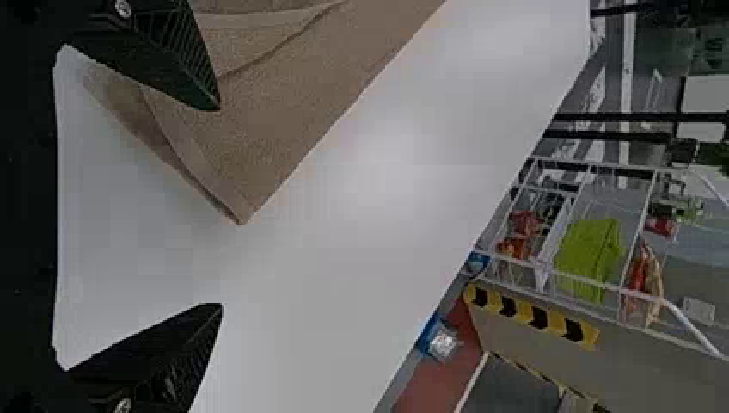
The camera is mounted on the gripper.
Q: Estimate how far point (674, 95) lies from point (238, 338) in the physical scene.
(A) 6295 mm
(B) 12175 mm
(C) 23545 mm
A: (B) 12175 mm
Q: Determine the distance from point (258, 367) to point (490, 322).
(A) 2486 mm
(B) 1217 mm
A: (A) 2486 mm
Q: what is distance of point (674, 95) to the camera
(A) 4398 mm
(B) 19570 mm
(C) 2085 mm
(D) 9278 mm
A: (D) 9278 mm
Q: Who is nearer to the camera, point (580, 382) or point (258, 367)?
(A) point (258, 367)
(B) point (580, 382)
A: (A) point (258, 367)
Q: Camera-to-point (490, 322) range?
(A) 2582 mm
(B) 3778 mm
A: (A) 2582 mm
